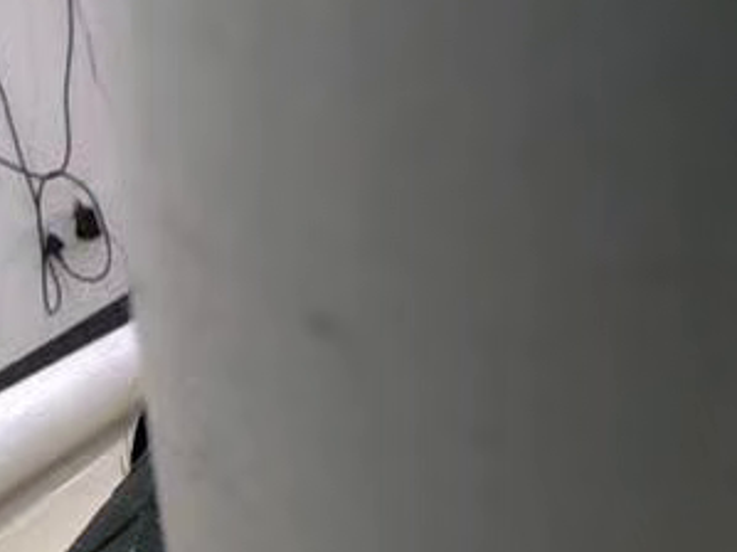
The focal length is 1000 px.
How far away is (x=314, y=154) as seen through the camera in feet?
0.153

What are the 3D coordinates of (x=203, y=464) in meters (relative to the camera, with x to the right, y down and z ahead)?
(-0.010, 0.011, 0.058)

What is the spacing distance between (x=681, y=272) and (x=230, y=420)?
25mm

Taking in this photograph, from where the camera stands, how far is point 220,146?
0.049 metres

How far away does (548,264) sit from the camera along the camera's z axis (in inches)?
1.79

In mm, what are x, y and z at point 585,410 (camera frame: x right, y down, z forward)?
(10, 6, 48)

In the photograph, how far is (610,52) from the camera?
4.2 cm

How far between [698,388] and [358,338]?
0.016 meters

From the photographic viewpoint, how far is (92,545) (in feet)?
0.270

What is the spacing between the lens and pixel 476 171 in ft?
0.147

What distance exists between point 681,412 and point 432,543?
14 mm

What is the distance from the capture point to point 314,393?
0.051m

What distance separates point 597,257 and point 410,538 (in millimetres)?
18

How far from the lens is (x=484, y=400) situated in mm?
48

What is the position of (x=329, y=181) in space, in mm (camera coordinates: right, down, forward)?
(-2, -4, 47)

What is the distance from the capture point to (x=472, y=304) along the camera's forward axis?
0.154 ft
